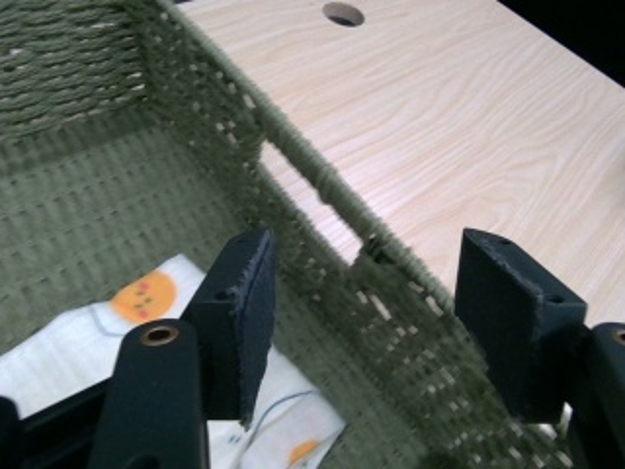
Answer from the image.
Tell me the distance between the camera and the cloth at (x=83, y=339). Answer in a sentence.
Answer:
In this image, the depth of the cloth at (x=83, y=339) is roughly 8.7 inches.
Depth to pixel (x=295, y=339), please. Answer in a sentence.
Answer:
From where the picture was taken, pixel (x=295, y=339) is about 10.2 inches away.
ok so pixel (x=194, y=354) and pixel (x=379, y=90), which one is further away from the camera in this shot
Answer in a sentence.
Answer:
Comparing pixel (x=194, y=354) with pixel (x=379, y=90), the object at greater depth is pixel (x=379, y=90).
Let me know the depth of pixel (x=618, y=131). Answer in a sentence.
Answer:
The camera's distance to pixel (x=618, y=131) comes out to 18.4 inches.
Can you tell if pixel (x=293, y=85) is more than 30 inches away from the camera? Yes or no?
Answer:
No
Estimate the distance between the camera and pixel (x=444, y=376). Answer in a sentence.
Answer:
Relative to the camera, pixel (x=444, y=376) sits at a depth of 7.5 inches.
